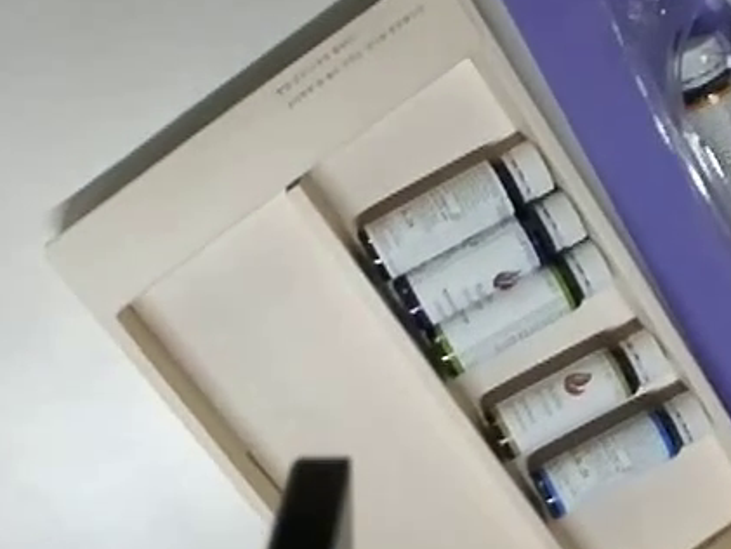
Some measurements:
<question>Could you estimate how far point (x=374, y=183) is from the camera in m? A rough figure will do. Tell me briefly.</question>
<answer>Maybe 0.52 m.</answer>
<question>Could you estimate how far point (x=396, y=72) is from the camera in m? A rough figure will do. Tell me briefly.</question>
<answer>Maybe 0.49 m.</answer>
<question>Could you estimate how far point (x=674, y=461) is from the camera in m? A rough figure will do. Tell me briefly.</question>
<answer>Maybe 0.55 m.</answer>
<question>Could you estimate how far point (x=625, y=61) is from the camera in m? A rough figure will do. Tell me briefly.</question>
<answer>Maybe 0.52 m.</answer>
<question>Could you estimate how far point (x=70, y=245) is from the camera in m? A rough figure will do. Tell me briefly.</question>
<answer>Maybe 0.51 m.</answer>
<question>Could you estimate how far point (x=356, y=464) is from the camera in m? A rough figure will do. Tell me briefly.</question>
<answer>Maybe 0.54 m.</answer>
<question>What's the depth to point (x=648, y=421) in m? A rough figure will do. Tell me briefly.</question>
<answer>About 0.53 m.</answer>
